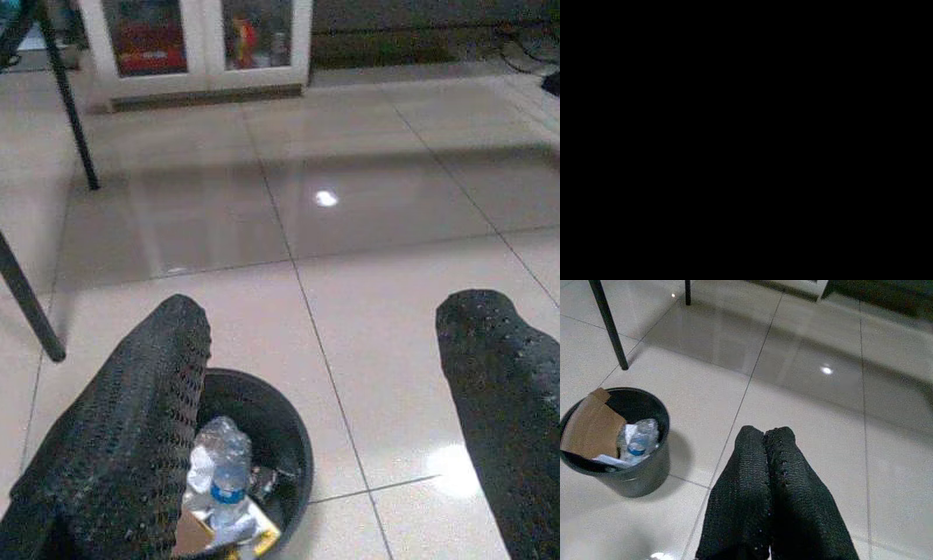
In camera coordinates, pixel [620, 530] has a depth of 68.9 centimeters.
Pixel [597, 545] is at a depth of 66.3 centimeters.
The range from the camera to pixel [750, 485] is 6.1 centimeters.
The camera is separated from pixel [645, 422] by 70.3 centimeters.
